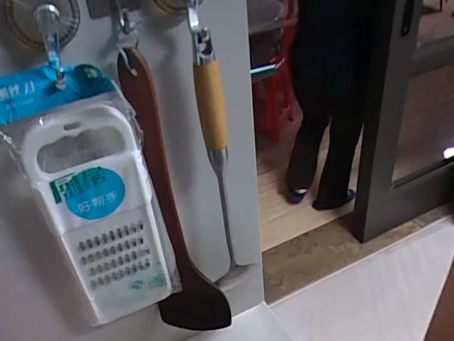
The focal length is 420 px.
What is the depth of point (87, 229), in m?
0.426
